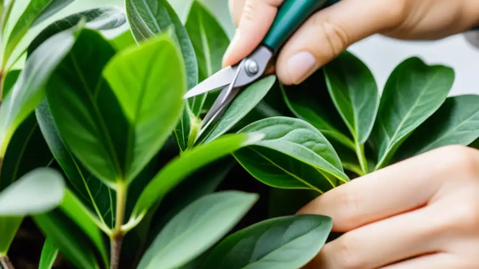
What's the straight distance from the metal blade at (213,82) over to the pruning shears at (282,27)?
6.3 centimeters
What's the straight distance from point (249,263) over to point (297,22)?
16.9 centimeters
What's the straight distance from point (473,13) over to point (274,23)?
19.7 centimeters
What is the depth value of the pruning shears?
45.0 centimeters
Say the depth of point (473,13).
56.2 centimeters
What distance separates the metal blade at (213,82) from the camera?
42.0 centimeters
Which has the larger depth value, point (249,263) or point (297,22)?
Point (297,22)
